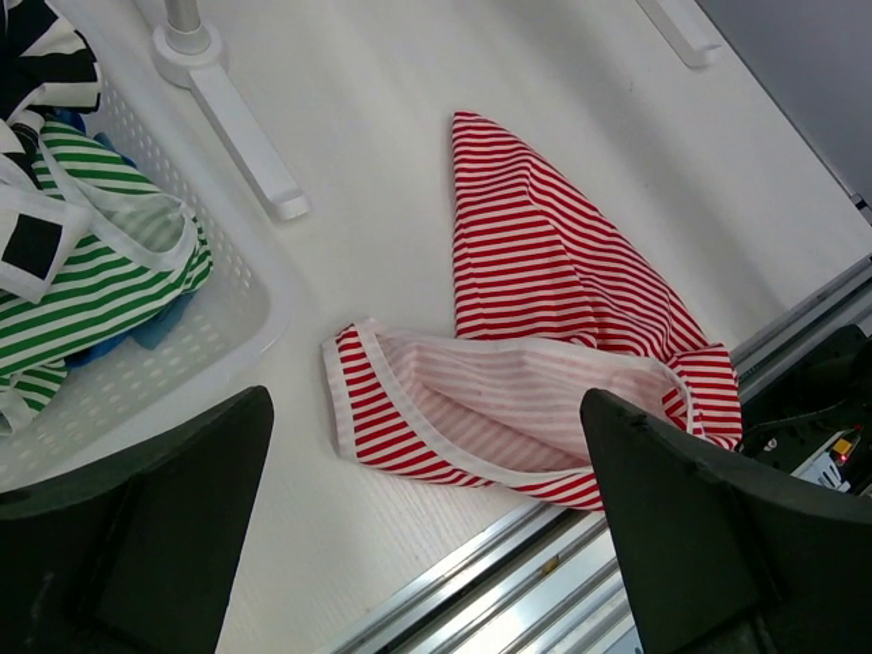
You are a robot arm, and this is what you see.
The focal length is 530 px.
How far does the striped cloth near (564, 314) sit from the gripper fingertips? around 33.0 centimetres
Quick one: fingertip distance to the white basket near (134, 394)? around 32.2 centimetres
